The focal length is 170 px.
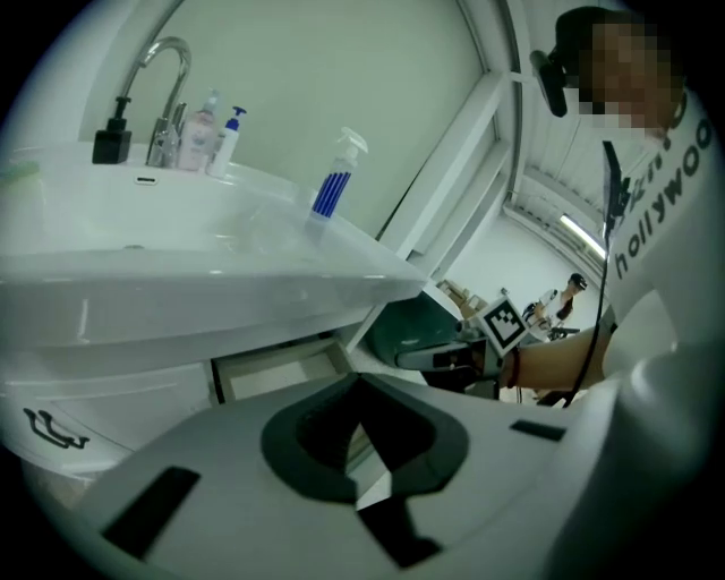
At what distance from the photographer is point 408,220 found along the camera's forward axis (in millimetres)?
1219

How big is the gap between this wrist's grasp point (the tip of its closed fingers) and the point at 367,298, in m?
0.11

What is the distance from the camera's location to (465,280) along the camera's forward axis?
352.3 cm

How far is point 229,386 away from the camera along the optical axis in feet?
0.68

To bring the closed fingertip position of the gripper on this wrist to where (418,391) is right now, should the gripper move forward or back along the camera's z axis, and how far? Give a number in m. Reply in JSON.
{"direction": "back", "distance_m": 0.032}

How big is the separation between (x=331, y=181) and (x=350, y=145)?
0.358 ft

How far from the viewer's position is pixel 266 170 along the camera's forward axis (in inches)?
22.13

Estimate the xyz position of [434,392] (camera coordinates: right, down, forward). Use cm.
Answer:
(3.7, 5.1, 7.4)

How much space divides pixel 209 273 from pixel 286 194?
0.53m

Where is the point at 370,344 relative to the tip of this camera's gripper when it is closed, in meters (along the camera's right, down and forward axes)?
(0.074, 0.352, 1.120)

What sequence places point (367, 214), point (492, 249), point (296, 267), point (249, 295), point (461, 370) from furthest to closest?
point (492, 249), point (367, 214), point (461, 370), point (296, 267), point (249, 295)

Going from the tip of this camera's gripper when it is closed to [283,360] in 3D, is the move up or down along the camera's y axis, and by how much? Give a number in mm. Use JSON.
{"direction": "down", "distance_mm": 89}

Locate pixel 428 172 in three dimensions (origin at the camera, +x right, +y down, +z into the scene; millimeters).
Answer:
(517, -884, 1087)

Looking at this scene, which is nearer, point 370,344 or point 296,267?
point 296,267

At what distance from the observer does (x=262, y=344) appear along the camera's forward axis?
7.72 inches

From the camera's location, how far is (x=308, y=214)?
0.45m

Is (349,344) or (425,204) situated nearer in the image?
(349,344)

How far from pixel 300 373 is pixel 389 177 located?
3.887ft

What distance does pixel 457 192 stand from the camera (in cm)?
164.7

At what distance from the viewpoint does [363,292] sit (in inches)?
7.67

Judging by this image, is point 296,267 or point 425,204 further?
point 425,204

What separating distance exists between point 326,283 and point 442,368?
0.633ft

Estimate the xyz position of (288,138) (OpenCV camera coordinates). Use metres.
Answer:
(-0.286, -0.609, 0.523)

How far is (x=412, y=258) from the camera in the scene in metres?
2.22

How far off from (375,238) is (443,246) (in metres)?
1.12

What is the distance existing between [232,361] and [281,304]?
21.0 centimetres

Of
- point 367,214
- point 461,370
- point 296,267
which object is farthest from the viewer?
point 367,214
